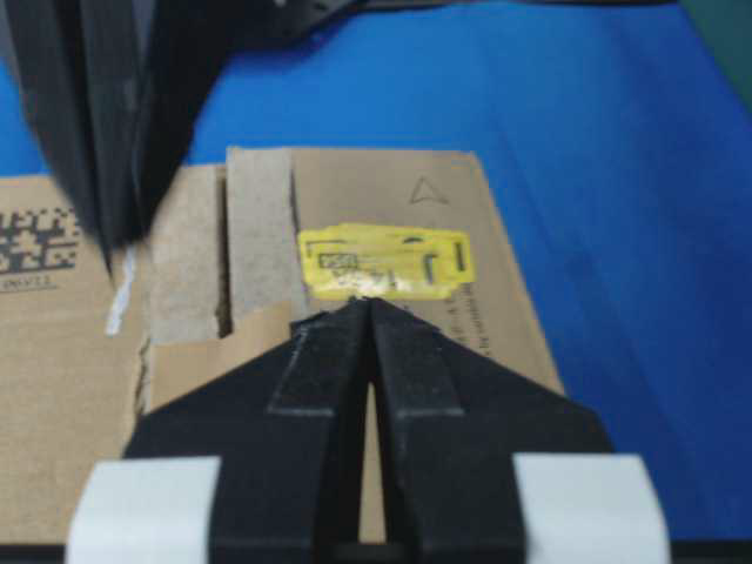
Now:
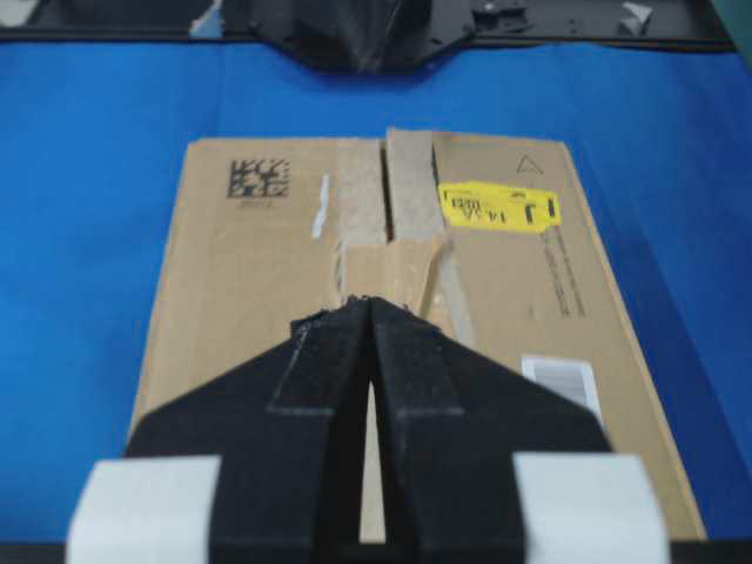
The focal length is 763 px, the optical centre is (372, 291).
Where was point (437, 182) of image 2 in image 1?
[297, 229]
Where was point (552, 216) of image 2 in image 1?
[462, 270]
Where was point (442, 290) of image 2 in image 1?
hidden
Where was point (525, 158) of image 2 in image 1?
[422, 180]
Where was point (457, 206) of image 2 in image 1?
[325, 265]
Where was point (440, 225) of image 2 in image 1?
[299, 298]
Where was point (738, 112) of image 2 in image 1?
[686, 77]
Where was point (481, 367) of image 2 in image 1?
on the gripper
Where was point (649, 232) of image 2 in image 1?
[592, 242]
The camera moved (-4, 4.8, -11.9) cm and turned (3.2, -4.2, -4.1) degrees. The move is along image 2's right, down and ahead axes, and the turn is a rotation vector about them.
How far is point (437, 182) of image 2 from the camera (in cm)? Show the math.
Same point in image 1: (297, 229)
Lens distortion: small
With the camera's turn undone = (297, 229) rotated by (-3.2, 4.2, 4.1) degrees = (356, 269)
Parallax in y = 269 − 182 = 87 px
Pixels from centre = 269 − 291 = -22 px
Depth = (focal length × move down − pixels from centre × move ahead) / parallax = (763 × 4.8 − (-22) × (-11.9)) / 87 = (3662.4 − 261.8) / 87 = 3400.6 / 87 = 39.1 cm
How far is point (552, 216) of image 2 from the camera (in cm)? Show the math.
Same point in image 1: (462, 270)
Lens distortion: small
With the camera's turn undone = (462, 270) rotated by (-3.2, 4.2, 4.1) degrees = (519, 321)
Parallax in y = 321 − 216 = 105 px
Pixels from centre = 321 − 291 = 30 px
Depth = (focal length × move down − pixels from centre × move ahead) / parallax = (763 × 4.8 − 30 × (-11.9)) / 105 = (3662.4 − (-357)) / 105 = 4019.4 / 105 = 38.3 cm
